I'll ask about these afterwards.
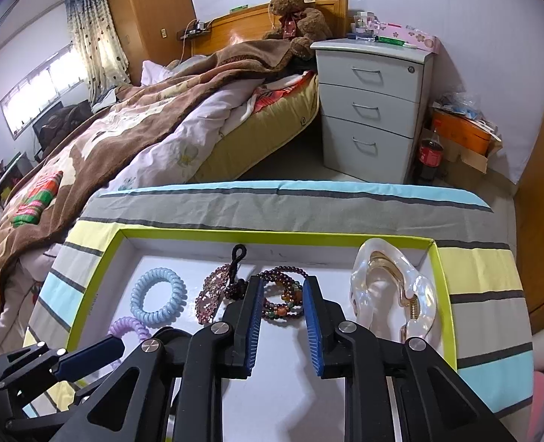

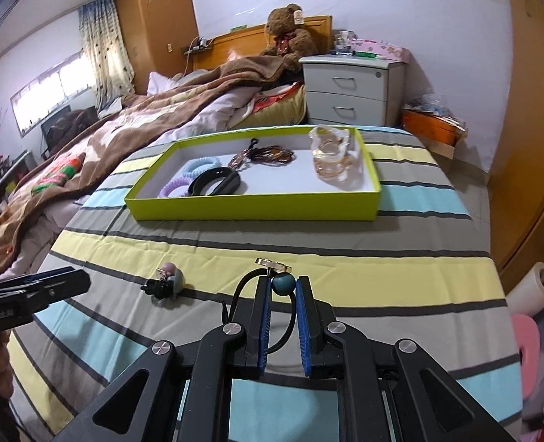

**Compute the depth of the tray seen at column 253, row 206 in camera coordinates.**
20.7 centimeters.

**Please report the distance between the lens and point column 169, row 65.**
164.3 centimeters.

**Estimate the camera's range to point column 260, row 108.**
88.6 centimeters.

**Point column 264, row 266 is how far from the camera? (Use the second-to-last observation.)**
17.7 centimeters.

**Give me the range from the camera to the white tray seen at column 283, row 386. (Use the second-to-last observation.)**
11.7 centimeters.

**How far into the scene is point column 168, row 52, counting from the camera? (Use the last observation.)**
156.8 centimeters.

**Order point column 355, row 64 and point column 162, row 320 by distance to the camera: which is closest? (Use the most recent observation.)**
Point column 162, row 320.

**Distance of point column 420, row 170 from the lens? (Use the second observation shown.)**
24.7 centimeters.

